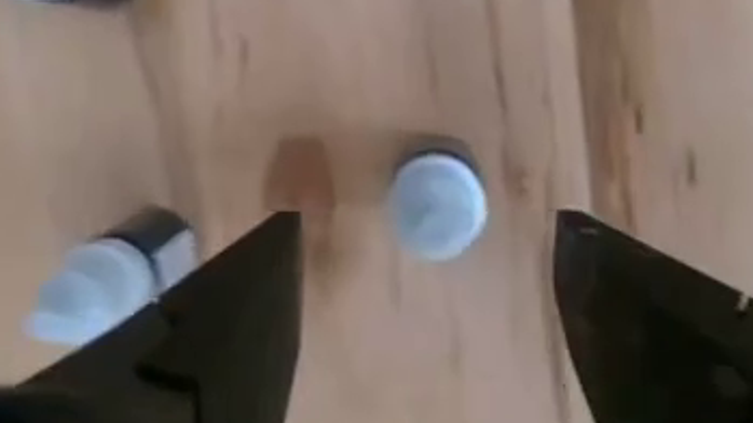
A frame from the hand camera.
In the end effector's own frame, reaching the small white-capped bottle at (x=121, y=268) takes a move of 58 mm left, 19 mm down and 20 mm forward.
